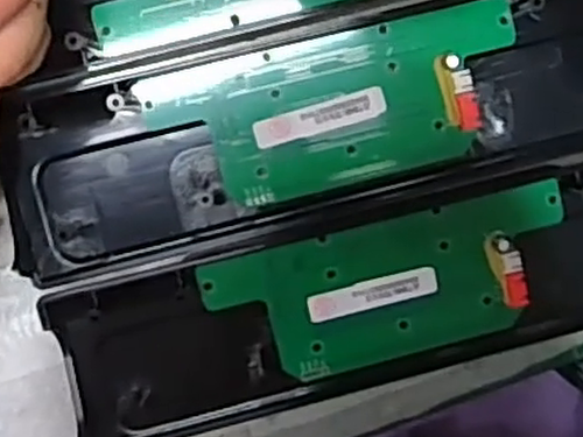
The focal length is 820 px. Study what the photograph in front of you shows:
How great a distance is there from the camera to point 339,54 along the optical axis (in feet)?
0.98

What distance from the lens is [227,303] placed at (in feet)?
1.00

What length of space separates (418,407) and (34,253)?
0.16 metres

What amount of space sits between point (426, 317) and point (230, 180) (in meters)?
0.09

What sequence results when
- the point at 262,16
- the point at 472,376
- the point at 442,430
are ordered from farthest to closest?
the point at 442,430
the point at 472,376
the point at 262,16

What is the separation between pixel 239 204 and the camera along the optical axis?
307 millimetres

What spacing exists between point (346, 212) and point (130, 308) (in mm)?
88

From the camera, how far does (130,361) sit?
0.32 meters

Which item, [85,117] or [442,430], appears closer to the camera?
[85,117]

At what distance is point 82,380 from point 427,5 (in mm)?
187

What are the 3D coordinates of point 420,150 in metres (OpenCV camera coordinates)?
(0.048, -0.025, 0.301)

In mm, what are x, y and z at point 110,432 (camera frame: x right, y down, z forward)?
(-66, 78, 313)

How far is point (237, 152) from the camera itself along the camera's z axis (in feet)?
0.99

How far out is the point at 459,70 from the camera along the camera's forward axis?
0.961 feet

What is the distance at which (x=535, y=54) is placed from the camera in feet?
0.99

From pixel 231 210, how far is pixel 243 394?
0.07m

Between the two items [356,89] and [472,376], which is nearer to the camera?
[356,89]

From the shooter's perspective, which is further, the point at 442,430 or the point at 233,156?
the point at 442,430

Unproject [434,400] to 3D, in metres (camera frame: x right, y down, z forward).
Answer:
(0.059, 0.074, 0.333)

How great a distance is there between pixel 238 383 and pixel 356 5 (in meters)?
0.15

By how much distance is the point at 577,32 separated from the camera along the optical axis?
302mm

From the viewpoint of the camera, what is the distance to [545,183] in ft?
1.00

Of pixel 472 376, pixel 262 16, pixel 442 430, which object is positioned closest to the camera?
pixel 262 16
